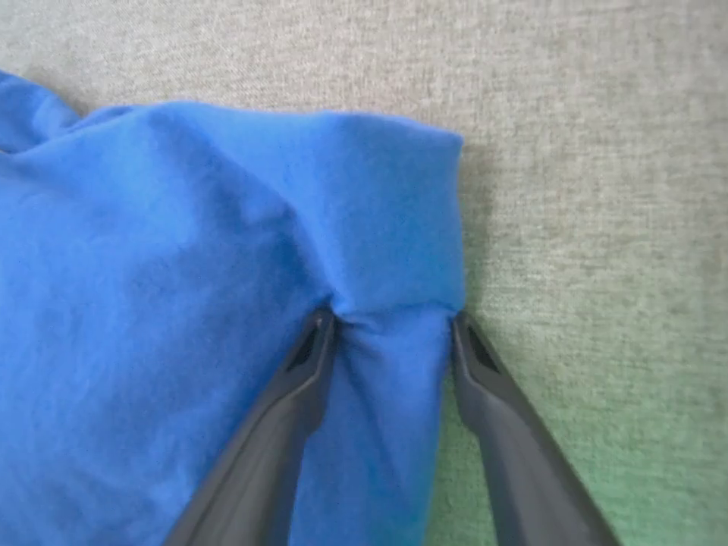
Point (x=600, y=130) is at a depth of 85 millimeters.
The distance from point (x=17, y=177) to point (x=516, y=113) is 140 millimeters.
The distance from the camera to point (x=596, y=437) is 83 millimeters.
